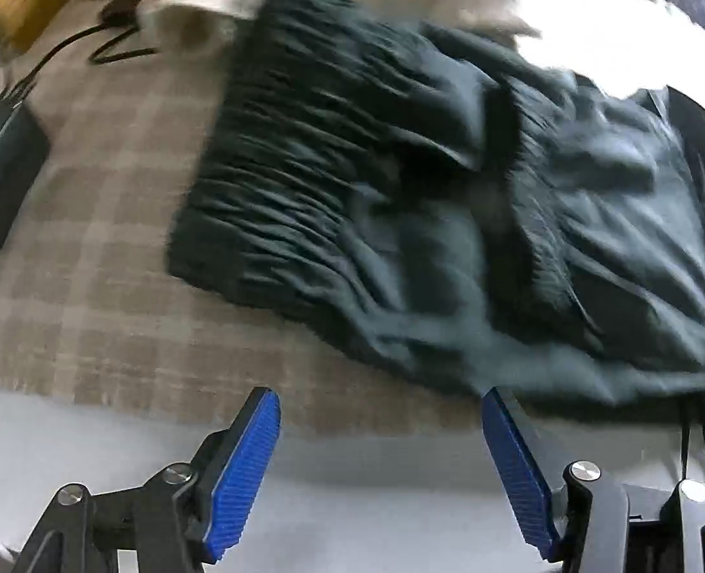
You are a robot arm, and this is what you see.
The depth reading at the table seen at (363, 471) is 125 millimetres.
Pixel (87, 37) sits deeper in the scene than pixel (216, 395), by 37 millimetres.
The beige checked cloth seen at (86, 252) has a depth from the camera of 127 millimetres.
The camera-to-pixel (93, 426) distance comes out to 111 millimetres.
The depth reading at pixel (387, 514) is 121 millimetres.
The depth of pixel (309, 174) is 128 millimetres.
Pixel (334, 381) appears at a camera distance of 133 millimetres.
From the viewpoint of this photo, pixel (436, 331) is 132 millimetres away.
